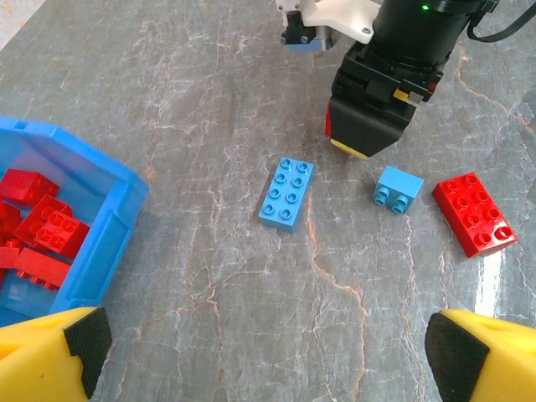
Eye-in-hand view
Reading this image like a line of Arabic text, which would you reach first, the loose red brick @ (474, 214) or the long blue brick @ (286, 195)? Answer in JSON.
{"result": "the loose red brick"}
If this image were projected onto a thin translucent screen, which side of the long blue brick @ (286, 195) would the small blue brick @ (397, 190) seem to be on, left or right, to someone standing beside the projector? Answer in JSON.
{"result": "right"}
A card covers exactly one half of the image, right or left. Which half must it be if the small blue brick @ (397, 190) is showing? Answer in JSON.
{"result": "left"}
